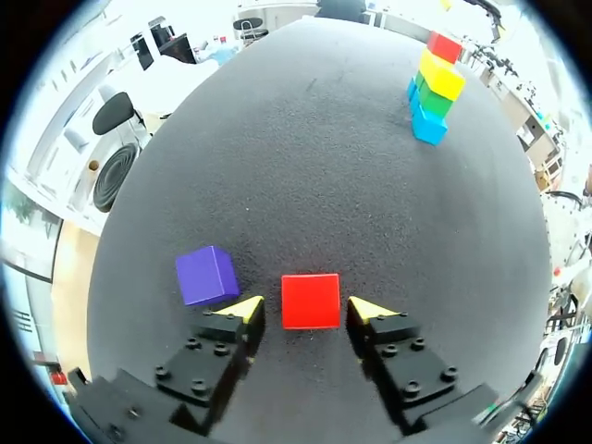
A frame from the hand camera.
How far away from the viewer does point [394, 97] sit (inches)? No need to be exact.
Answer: Roughly 8 inches from the viewpoint.
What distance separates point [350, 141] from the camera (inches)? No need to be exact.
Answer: That's 7 inches.
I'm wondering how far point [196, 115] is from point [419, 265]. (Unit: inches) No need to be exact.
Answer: Approximately 12 inches.
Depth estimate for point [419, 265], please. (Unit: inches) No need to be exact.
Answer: Somewhere near 5 inches.
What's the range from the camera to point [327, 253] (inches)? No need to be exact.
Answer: The camera is 5 inches from point [327, 253].
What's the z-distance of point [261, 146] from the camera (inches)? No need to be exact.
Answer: About 7 inches from the camera.
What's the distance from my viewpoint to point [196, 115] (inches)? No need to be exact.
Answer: Maybe 8 inches.
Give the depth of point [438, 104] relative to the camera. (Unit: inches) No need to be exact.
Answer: 5 inches from the camera.
